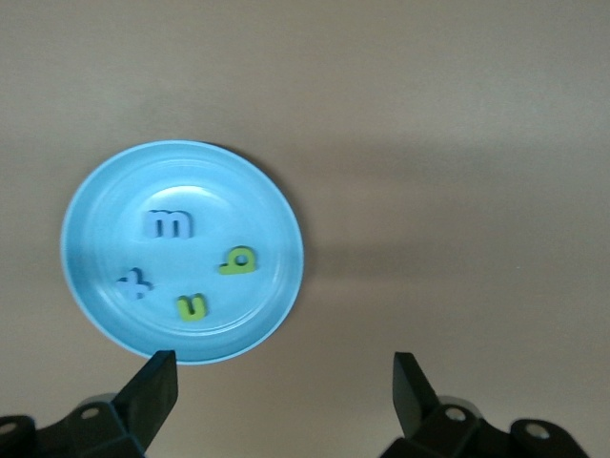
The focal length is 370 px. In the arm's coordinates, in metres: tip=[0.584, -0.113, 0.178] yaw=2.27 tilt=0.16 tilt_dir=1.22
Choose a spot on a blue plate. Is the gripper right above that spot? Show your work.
Blue plate: at (183, 243)
Where the gripper would land: (280, 259)
Gap right in the image ~ -0.086 m
Gap up in the image ~ 0.016 m
Image right, in the arm's axes = (cos(yaw), sin(yaw)) = (cos(2.27), sin(2.27)) = (-0.644, 0.765)
Image up, in the arm's axes = (-sin(yaw), cos(yaw)) = (-0.765, -0.644)
Move = gap right * image right + gap up * image up = -0.086 * (-0.644, 0.765) + 0.016 * (-0.765, -0.644) = (0.043, -0.076) m
Target = tip + move = (0.584, -0.113) + (0.043, -0.076) = (0.627, -0.189) m
Length of the move = sqrt(0.043**2 + (-0.076)**2) = 0.087 m
Lined up (within 0.02 m)? 0.087 >= 0.02, so no
